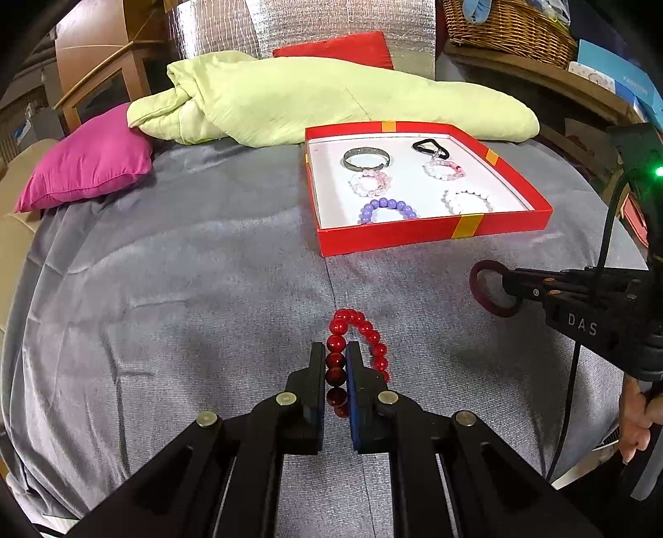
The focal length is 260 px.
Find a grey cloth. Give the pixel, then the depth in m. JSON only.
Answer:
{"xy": [186, 289], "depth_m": 0.208}

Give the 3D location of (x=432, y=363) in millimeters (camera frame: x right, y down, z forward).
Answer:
(66, 52, 151)

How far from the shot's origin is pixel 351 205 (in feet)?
0.832

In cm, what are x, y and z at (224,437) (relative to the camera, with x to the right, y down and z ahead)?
(-3.3, 4.8, 6.3)

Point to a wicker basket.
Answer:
[505, 20]

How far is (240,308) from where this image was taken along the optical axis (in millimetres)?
190

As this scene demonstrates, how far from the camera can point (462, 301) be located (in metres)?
0.175

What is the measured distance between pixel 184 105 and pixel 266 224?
342 mm

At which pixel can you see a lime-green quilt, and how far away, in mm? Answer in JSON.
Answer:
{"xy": [331, 101], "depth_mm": 350}

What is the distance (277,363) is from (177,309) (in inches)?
4.30

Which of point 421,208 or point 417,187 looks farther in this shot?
point 417,187

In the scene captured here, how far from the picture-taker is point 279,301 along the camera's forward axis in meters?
0.192

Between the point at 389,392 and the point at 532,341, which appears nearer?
the point at 389,392

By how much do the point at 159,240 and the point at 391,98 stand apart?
1.409 ft

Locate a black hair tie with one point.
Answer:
[429,147]

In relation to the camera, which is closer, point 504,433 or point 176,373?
point 504,433

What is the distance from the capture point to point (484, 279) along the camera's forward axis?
18.3 centimetres

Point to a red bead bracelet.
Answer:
[365,331]

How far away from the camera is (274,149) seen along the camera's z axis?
0.388 m

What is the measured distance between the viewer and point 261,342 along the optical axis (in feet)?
0.563

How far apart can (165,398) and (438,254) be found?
0.823ft

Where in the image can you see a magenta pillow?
(91,164)

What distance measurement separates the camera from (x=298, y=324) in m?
0.179
